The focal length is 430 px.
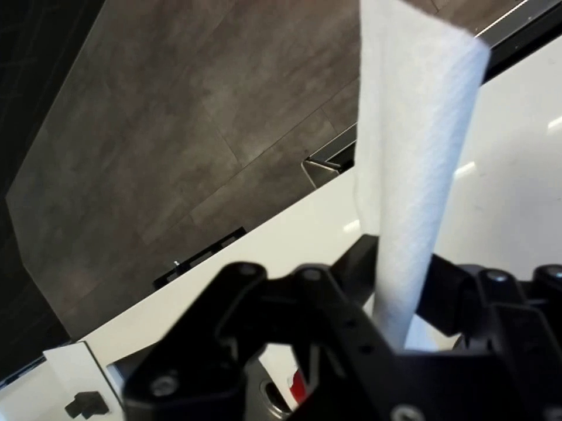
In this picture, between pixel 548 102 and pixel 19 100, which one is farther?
pixel 19 100

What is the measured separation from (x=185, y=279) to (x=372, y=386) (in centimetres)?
66.5

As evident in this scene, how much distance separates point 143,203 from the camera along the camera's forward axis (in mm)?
2154

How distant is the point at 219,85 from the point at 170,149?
43.2 centimetres

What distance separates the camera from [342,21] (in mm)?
1257

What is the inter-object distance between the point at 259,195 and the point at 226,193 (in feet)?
0.572

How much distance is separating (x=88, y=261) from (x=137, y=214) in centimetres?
74.8

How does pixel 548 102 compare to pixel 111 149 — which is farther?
pixel 111 149

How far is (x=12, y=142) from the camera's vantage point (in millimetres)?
2695

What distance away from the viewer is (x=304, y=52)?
1.362 m

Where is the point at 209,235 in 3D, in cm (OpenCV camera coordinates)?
(-31.9, 11.2, 194.9)

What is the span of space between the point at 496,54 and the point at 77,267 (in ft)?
9.591

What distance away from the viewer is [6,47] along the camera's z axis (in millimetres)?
2321

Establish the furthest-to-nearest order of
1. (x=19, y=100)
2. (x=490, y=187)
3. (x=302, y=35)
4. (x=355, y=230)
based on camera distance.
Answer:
(x=19, y=100), (x=302, y=35), (x=355, y=230), (x=490, y=187)

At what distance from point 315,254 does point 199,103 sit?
1.311m

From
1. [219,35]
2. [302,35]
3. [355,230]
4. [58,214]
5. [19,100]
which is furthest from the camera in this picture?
[58,214]

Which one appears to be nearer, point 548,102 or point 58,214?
point 548,102

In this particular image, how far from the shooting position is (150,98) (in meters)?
1.846

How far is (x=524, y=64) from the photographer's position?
33.0cm

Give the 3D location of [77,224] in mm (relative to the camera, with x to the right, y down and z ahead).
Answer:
(-1215, 86, 2622)

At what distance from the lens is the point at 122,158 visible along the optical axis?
2.120 meters

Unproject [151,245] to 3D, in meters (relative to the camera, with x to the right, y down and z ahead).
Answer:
(-0.669, 0.183, 2.250)

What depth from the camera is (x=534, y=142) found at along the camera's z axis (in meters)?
0.346
